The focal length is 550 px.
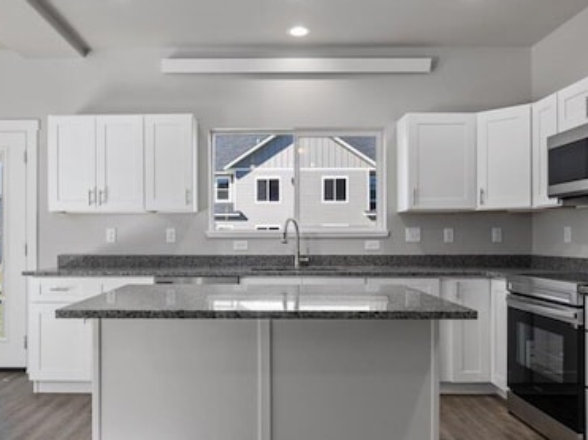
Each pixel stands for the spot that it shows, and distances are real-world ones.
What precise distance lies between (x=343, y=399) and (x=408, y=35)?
326 cm

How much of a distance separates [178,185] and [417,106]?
209cm

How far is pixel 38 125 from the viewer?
14.9ft

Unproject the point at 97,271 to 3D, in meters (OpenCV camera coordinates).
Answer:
(-1.43, 0.38, 3.90)

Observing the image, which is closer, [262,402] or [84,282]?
[262,402]

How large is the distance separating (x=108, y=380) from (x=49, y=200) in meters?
2.59

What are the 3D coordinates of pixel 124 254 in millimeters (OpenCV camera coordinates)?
(-1431, 289, 4530)

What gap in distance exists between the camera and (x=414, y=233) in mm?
4680

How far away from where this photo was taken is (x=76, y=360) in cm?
388

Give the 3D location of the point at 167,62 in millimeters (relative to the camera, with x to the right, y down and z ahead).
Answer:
(-1039, -1277, 4493)

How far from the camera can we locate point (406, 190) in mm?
4430

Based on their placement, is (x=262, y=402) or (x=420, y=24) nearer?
(x=262, y=402)

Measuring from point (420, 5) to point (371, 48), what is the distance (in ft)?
2.53

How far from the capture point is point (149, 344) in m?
2.06

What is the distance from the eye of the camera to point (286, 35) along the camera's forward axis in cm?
437

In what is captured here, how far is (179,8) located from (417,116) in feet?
6.32

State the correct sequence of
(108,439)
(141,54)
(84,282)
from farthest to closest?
(141,54), (84,282), (108,439)

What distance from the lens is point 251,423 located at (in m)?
2.06

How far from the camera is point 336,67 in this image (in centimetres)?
457

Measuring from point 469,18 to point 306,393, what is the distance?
3.22m

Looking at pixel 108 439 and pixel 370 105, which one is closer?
pixel 108 439

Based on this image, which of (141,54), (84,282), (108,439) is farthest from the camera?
(141,54)

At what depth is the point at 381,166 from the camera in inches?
185
